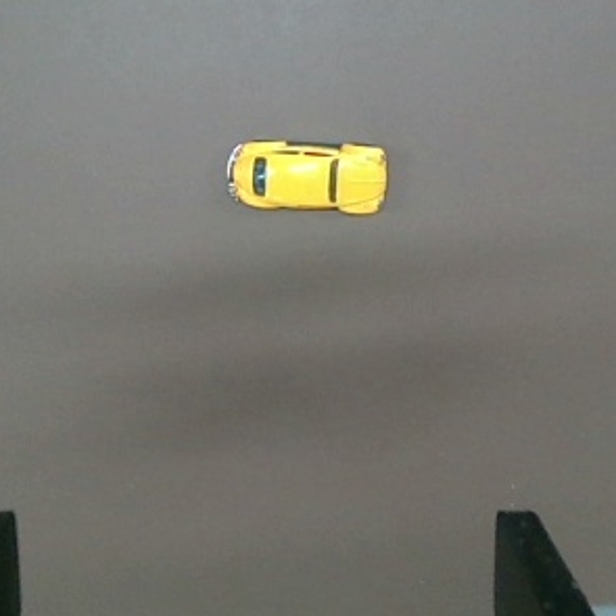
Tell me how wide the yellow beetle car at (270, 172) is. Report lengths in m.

0.045 meters.

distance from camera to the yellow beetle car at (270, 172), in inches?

21.5 inches.

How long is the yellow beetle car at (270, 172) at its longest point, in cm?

10.9 centimeters.

